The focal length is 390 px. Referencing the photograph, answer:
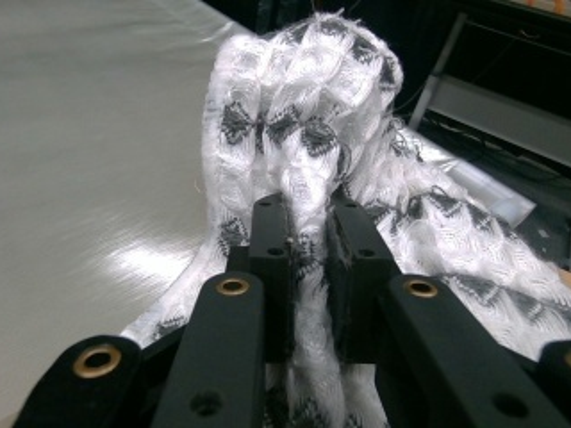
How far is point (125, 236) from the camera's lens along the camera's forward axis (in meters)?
0.121

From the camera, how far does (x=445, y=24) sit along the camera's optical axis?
4.709 ft

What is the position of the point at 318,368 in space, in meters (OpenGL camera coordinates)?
(0.007, -0.034, -0.085)

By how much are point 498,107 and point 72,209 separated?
5.225ft

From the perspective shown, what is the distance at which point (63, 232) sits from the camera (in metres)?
0.118

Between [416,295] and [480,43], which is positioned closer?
[416,295]

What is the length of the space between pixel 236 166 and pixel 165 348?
58 mm

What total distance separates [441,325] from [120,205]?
10.7 centimetres

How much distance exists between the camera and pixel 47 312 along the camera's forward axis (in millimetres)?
98

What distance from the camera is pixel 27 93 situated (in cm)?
17.3

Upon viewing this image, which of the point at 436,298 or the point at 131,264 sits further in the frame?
the point at 131,264

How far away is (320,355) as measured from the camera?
0.086m

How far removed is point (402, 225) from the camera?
0.115 meters

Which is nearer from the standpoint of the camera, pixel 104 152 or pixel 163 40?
pixel 104 152

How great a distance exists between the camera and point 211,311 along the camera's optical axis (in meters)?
0.064

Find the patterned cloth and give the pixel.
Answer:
(314, 134)

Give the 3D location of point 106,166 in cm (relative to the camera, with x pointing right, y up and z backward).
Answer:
(-6.8, 1.8, -14.3)

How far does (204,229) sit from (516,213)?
11.5 centimetres
